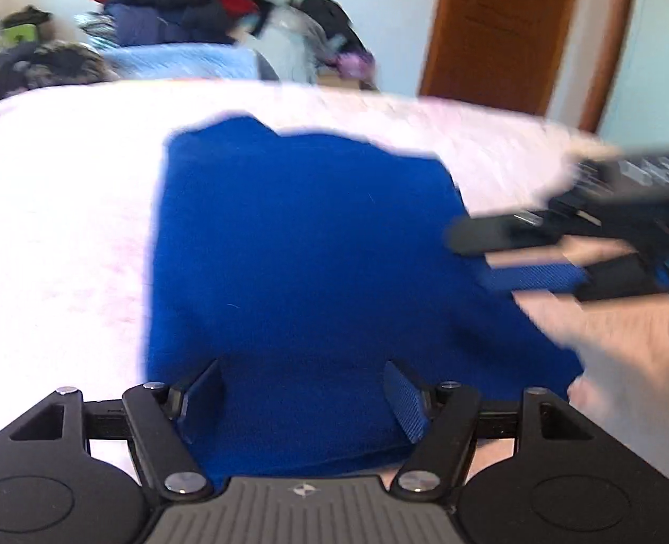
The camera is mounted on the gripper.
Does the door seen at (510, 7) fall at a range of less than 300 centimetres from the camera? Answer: Yes.
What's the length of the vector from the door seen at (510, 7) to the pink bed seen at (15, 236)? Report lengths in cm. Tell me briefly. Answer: The distance is about 248.8 centimetres.
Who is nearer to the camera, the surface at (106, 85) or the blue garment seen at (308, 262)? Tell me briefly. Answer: The blue garment seen at (308, 262), I think.
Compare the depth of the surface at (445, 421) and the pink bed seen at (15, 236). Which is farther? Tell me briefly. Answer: The more distant is the pink bed seen at (15, 236).
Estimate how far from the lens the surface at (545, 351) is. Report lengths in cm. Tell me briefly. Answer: That's 18.7 centimetres.
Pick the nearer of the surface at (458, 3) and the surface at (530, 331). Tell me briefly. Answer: The nearer one is the surface at (530, 331).
